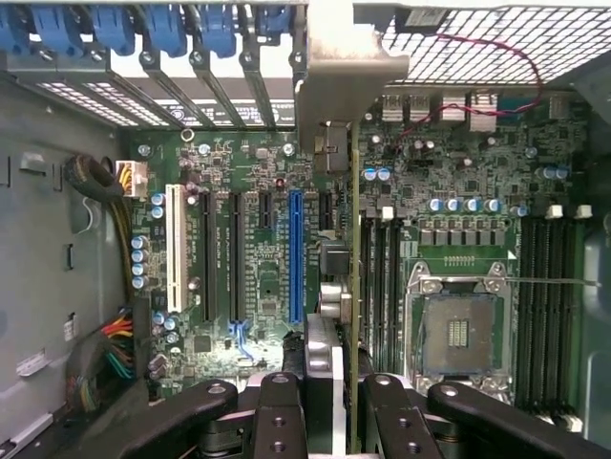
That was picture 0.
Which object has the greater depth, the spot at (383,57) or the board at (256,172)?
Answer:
Measured from the camera, the farther of the spot at (383,57) and the board at (256,172) is the board at (256,172).
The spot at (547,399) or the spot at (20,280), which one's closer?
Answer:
In the depth comparison of the spot at (20,280) and the spot at (547,399), the closer one is the spot at (20,280).
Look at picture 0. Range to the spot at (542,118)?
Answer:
From the lens, the spot at (542,118) is about 25.5 centimeters away.
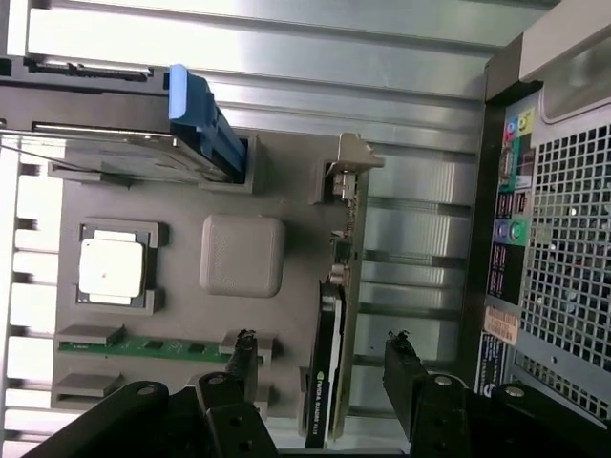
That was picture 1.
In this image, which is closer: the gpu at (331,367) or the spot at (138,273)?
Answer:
From the camera's viewpoint, the closer of the gpu at (331,367) and the spot at (138,273) is the gpu at (331,367).
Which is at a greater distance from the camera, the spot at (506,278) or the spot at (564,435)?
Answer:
Out of the spot at (506,278) and the spot at (564,435), the one further from the camera is the spot at (506,278).
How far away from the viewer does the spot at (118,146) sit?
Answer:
From where the picture was taken, the spot at (118,146) is about 13.4 centimeters away.
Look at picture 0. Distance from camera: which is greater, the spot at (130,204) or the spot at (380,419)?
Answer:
Between the spot at (380,419) and the spot at (130,204), the one that lies farther from the camera is the spot at (130,204).
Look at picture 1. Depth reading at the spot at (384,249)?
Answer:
The spot at (384,249) appears at a camera distance of 28.0 centimeters.
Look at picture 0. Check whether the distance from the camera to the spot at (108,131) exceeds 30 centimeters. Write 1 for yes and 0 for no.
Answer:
0
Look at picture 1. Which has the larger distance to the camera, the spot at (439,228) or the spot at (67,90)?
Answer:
Of the spot at (439,228) and the spot at (67,90), the one with the larger depth is the spot at (439,228).
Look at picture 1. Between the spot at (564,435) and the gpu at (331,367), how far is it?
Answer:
The 3D distance between the gpu at (331,367) and the spot at (564,435) comes to 13.1 centimeters.
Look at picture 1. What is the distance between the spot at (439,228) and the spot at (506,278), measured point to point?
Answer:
The actual distance between the spot at (439,228) and the spot at (506,278) is close to 5.8 centimeters.
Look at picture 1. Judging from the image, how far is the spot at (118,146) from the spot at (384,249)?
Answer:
Going straight from the spot at (118,146) to the spot at (384,249) covers 19.8 centimeters.
